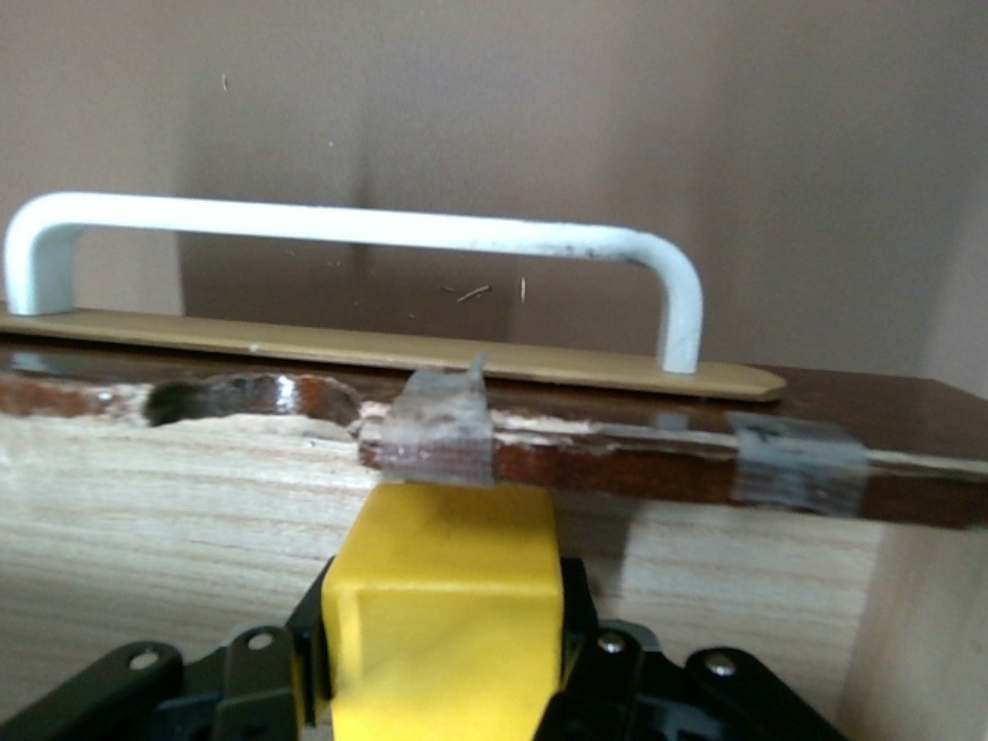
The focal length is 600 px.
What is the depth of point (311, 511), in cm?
18.9
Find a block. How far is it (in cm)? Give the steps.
Position in the image: (448, 610)
Opposite edges: (323, 612), (562, 612)
Size in the image = 562 − 323 = 239 px
True size ≈ 4.9 cm
Depth = focal length × true size ÷ size in the image = 600 × 4.9 ÷ 239 = 12.3 cm
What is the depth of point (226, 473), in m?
0.189
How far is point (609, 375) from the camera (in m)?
0.125
